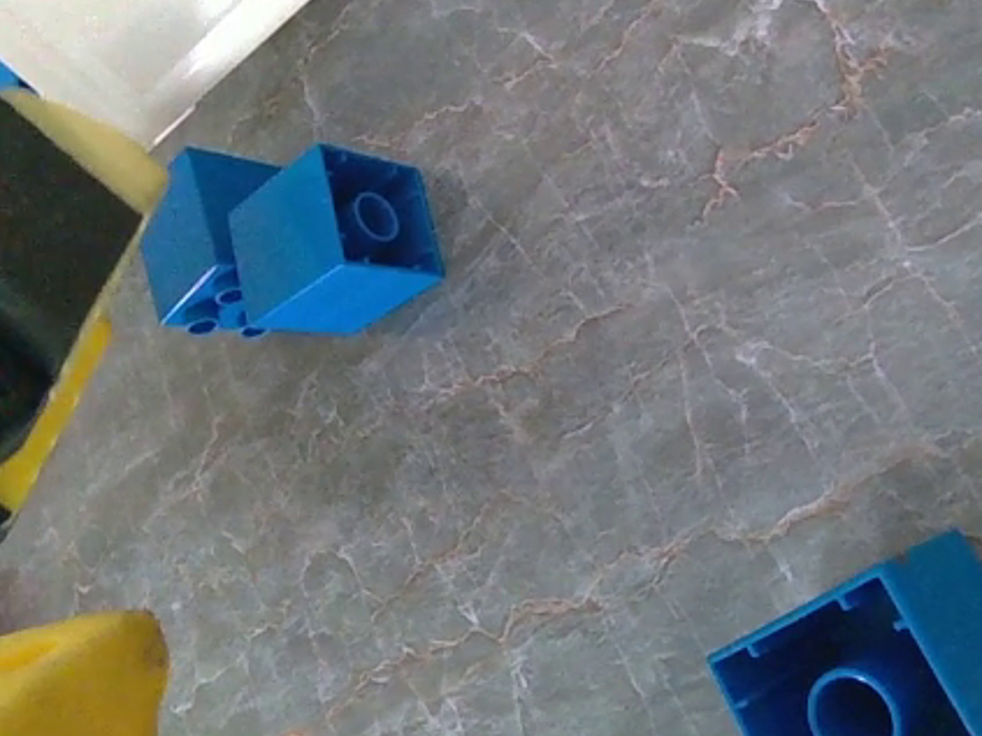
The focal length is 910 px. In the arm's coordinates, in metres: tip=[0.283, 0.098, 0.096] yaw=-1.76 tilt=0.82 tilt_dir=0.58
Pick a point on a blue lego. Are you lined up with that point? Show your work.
Blue lego: pixel (899, 711)
Spot straight below the gripper: (798, 592)
Gap right in the image ≈ 0.013 m
Gap up in the image ≈ -0.014 m
Image right, in the arm's axes = (cos(yaw), sin(yaw)) = (cos(-1.76), sin(-1.76)) = (-0.188, -0.982)
Image up, in the arm's axes = (-sin(yaw), cos(yaw)) = (0.982, -0.188)
Move = gap right · image right + gap up · image up = 0.013 · (-0.188, -0.982) + (-0.014) · (0.982, -0.188) = (-0.016, -0.010) m
Target = tip + move = (0.283, 0.098) + (-0.016, -0.010) = (0.267, 0.088) m
Length of the move = √((-0.016)² + (-0.010)²) = 0.019 m
Lined up (within 0.02 m)? 0.019 < 0.02, so yes
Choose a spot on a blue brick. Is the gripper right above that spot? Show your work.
Blue brick: pixel (186, 240)
Spot straight below the gripper: (798, 592)
Gap right in the image ≈ -0.176 m
Gap up in the image ≈ 0.070 m
Image right, in the arm's axes = (cos(yaw), sin(yaw)) = (cos(-1.76), sin(-1.76)) = (-0.188, -0.982)
Image up, in the arm's axes = (-sin(yaw), cos(yaw)) = (0.982, -0.188)
Move = gap right · image right + gap up · image up = -0.176 · (-0.188, -0.982) + 0.070 · (0.982, -0.188) = (0.102, 0.160) m
Target = tip + move = (0.283, 0.098) + (0.102, 0.160) = (0.385, 0.258) m
Length of the move = √(0.102² + 0.160²) = 0.190 m
Lined up (within 0.02 m)? 0.190 ≥ 0.02, so no
